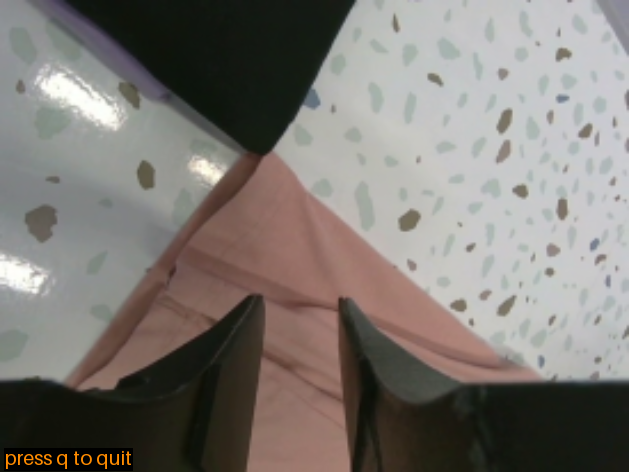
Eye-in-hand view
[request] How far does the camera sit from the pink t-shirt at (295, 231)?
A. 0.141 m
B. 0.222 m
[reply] B
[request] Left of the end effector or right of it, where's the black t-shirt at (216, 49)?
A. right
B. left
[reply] B
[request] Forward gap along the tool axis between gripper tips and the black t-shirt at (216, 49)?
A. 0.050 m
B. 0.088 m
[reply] B
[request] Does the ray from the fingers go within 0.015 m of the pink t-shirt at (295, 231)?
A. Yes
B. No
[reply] B
